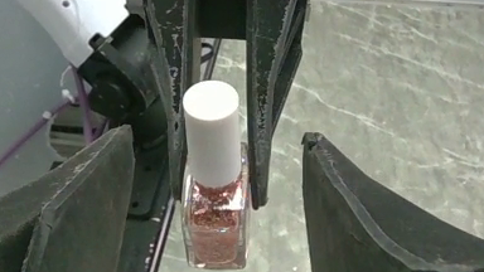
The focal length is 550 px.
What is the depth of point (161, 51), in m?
0.19
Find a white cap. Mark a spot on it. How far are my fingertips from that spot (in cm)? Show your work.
Where the fingertips would meet: pixel (215, 143), depth ≈ 14.9 cm
White cap: pixel (209, 98), depth ≈ 15.2 cm
Forward = object depth - fingertip depth = 15.2 - 14.9 = 0.3 cm
Right of the fingertips ≈ -0.2 cm
Down from the fingertips ≈ -1.2 cm
Total distance = sqrt(forward^2 + right^2 + down^2) = sqrt(0.3^2 + (-0.2)^2 + (-1.2)^2) = 1.3 cm
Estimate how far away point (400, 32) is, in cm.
65.6
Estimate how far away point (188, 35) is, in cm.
18.5
